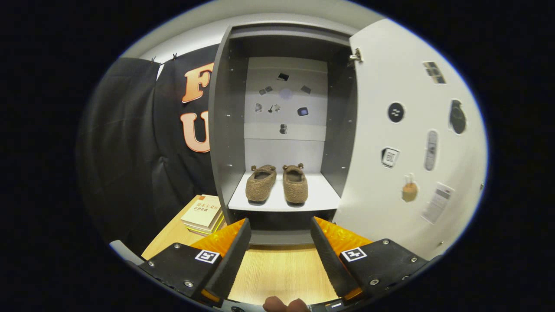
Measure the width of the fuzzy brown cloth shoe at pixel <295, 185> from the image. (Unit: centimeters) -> About 6.8 cm across.
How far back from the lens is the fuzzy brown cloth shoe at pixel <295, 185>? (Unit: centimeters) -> I'd estimate 37.6 cm.
